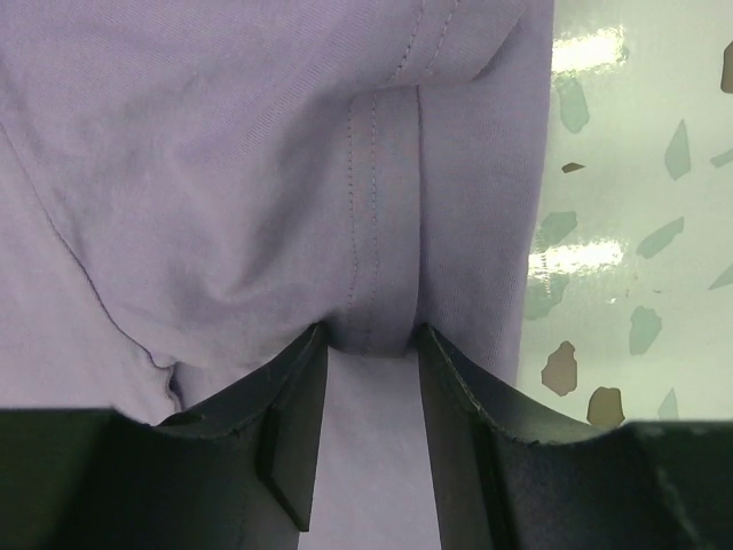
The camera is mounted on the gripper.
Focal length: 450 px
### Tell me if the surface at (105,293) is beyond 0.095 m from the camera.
Yes.

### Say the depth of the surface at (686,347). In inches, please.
~5.6 in.

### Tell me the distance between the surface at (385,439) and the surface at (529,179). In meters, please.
~0.103 m.

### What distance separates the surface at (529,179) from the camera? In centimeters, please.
~12.3 cm.

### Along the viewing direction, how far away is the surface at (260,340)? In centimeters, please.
~14.8 cm.

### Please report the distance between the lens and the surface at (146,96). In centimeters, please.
~12.4 cm.

